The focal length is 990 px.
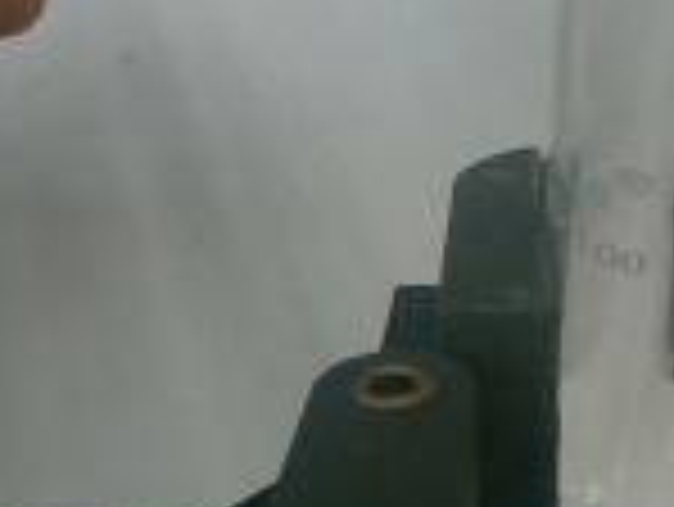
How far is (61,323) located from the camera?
243 mm

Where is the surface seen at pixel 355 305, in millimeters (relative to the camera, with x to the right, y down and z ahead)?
(5, 12, 225)

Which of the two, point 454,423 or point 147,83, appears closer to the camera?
point 454,423

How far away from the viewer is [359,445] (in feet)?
0.22

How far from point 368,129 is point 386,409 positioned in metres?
0.19

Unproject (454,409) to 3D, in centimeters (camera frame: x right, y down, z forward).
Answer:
(0.8, 1.1, 6.9)

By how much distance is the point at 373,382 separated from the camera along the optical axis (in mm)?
74

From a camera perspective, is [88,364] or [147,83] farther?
[147,83]

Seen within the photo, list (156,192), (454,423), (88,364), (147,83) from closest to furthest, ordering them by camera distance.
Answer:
(454,423) → (88,364) → (156,192) → (147,83)

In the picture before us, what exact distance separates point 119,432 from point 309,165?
0.08m

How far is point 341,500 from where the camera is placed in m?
0.06

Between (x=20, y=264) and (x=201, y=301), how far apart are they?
5.0 centimetres

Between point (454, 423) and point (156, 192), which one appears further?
point (156, 192)

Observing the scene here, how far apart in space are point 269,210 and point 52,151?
2.66 inches

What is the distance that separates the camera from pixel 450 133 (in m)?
0.25

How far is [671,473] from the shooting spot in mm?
181

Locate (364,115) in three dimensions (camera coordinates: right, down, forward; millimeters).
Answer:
(8, -36, 262)

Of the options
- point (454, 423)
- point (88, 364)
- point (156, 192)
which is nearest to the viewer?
point (454, 423)

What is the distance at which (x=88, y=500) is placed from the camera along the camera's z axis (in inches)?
8.38

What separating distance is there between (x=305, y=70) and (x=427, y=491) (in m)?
0.23

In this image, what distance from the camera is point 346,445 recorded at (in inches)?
2.64

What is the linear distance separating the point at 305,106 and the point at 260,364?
3.10 inches

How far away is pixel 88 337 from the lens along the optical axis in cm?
23.9
